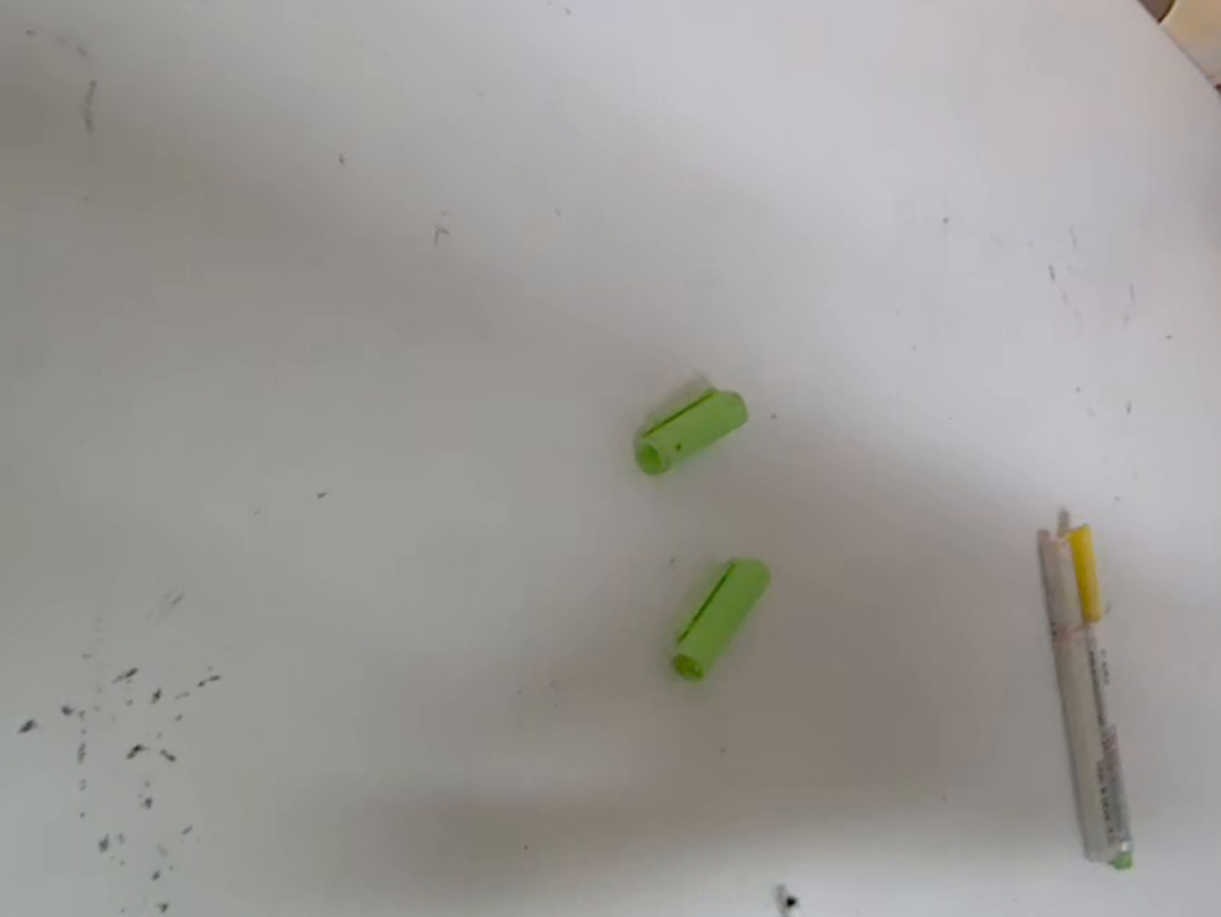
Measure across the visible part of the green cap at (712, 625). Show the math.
Real span ~ 4.0 cm
Edges: (681, 674), (755, 561)
Span in pixels = sqrt((755 - 681)**2 + (674 - 561)**2) = 135 px
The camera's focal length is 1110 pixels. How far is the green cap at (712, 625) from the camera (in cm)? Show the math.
Distance from the camera = focal length * real span / span in pixels = 1110 * 4.0 / 135 = 32.9 cm
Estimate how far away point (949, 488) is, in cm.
43.6
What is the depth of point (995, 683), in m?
0.44
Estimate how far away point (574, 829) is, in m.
0.28
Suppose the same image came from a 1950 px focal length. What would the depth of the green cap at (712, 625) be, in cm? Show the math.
Distance from the camera = focal length * real span / span in pixels = 1950 * 4.0 / 135 = 57.8 cm
